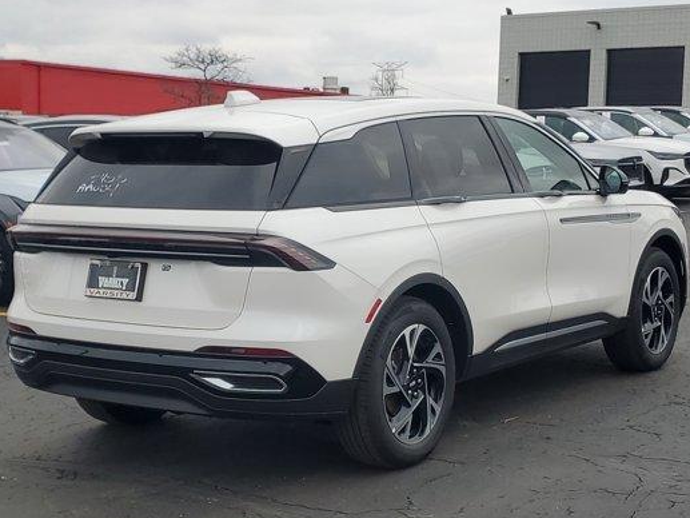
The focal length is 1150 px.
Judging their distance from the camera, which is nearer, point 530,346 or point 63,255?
point 63,255

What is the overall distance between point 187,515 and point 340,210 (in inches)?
56.6

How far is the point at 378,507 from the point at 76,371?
1.44 metres

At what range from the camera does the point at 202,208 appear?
481cm

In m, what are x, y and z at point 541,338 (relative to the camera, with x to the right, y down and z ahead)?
(1.05, 0.42, 6.17)

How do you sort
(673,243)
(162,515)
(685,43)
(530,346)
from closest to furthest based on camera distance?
(162,515) < (530,346) < (673,243) < (685,43)

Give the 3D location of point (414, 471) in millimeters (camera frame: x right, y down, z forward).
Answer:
(315, 966, 5230)

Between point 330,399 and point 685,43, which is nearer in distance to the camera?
point 330,399

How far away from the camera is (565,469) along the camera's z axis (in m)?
5.26

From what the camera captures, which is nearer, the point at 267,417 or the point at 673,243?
the point at 267,417

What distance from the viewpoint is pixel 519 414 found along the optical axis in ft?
20.5

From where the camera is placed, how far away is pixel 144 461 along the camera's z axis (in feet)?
18.0

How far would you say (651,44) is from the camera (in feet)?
150

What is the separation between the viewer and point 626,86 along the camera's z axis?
46.5 metres

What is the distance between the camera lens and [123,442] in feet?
19.0

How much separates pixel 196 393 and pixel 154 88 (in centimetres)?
3488

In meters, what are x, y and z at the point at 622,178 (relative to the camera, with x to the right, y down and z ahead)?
(1.65, -0.48, 6.89)

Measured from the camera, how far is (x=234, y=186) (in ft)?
15.9

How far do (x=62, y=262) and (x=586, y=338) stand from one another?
9.97ft

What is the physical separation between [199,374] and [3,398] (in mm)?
2496

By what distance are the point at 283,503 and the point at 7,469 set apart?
144cm

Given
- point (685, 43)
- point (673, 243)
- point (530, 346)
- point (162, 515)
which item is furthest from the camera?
point (685, 43)

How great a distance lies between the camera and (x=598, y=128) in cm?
1906
